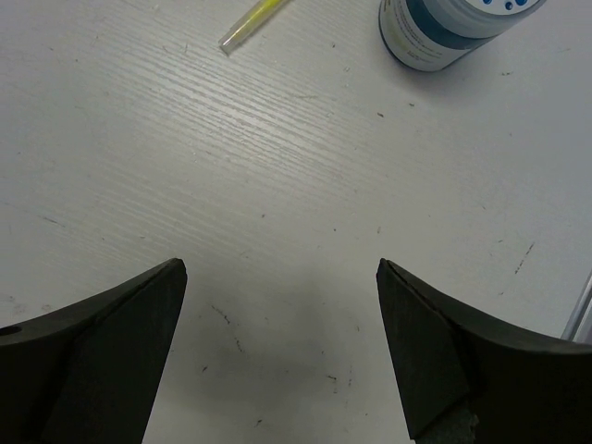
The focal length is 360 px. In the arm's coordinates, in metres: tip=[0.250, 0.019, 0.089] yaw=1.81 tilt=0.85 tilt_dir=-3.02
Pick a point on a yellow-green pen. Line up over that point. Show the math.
Yellow-green pen: at (235, 39)
Spot straight below the gripper: (268, 248)
Error right in the image: about -0.022 m
Error up in the image: about 0.126 m
Image right, in the arm's axes = (cos(yaw), sin(yaw)) = (cos(1.81), sin(1.81)) = (-0.237, 0.972)
Image up, in the arm's axes = (-sin(yaw), cos(yaw)) = (-0.972, -0.237)
Move = error right * image right + error up * image up = -0.022 * (-0.237, 0.972) + 0.126 * (-0.972, -0.237) = (-0.117, -0.051) m
New position = tip + move = (0.250, 0.019) + (-0.117, -0.051) = (0.133, -0.032) m
Distance to move = sqrt((-0.117)^2 + (-0.051)^2) = 0.128 m
Lined up before the move (within 0.02 m)? 0.128 >= 0.02, so no
